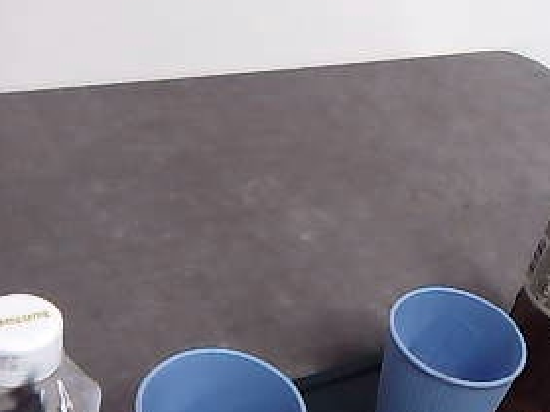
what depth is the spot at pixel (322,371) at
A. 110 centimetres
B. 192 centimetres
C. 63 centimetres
C
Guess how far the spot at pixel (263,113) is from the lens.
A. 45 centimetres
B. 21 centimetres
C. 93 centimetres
C
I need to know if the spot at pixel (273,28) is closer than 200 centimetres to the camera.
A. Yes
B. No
A
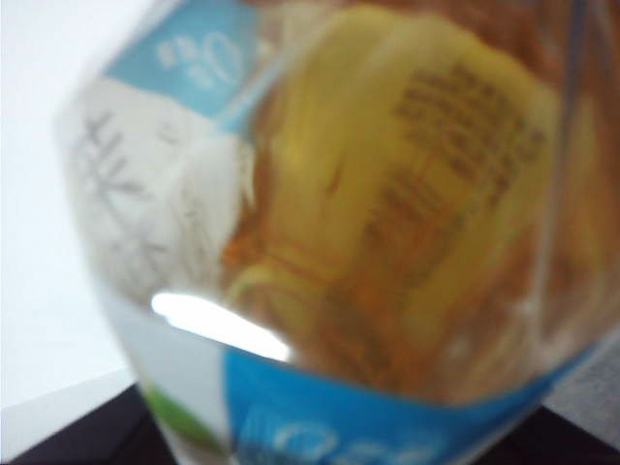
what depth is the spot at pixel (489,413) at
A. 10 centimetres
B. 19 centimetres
A
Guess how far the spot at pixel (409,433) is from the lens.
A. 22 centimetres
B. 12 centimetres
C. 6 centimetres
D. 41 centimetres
A
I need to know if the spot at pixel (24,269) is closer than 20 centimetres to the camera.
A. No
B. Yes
A
